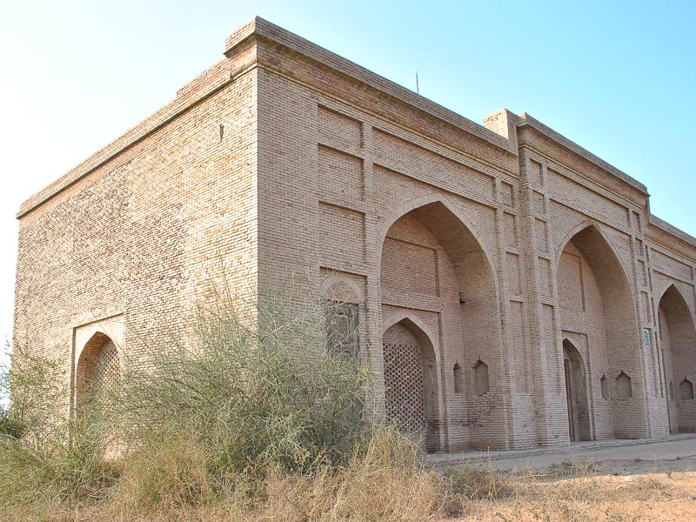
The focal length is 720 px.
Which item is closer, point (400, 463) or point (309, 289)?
point (400, 463)

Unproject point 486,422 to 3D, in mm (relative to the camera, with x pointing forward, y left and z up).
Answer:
(12351, -2401, -2792)

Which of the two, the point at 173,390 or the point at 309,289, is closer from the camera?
the point at 173,390

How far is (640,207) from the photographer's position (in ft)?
60.0

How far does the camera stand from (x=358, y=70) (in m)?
10.6

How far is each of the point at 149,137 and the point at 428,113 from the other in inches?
179

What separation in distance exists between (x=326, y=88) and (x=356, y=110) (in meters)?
0.67

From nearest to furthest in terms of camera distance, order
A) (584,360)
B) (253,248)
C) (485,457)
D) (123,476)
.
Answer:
(123,476)
(253,248)
(485,457)
(584,360)

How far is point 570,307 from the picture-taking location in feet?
52.1

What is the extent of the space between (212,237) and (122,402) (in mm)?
3053

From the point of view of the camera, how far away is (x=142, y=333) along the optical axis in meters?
10.7

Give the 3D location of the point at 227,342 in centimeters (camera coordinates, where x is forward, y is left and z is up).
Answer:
(713, 119, -81)

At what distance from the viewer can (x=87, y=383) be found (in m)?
12.6

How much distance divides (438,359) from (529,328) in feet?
6.48

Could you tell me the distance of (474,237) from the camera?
12457 millimetres

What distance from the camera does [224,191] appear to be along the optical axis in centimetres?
964

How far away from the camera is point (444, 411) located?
12195 millimetres

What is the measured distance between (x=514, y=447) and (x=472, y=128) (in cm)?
558

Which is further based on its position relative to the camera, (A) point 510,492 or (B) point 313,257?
(B) point 313,257

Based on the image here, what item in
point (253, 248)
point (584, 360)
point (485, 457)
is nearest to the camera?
point (253, 248)

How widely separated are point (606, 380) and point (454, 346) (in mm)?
5944

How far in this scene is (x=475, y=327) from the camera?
12.8 metres

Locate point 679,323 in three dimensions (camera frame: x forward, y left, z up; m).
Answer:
(21.83, -10.18, -1.91)
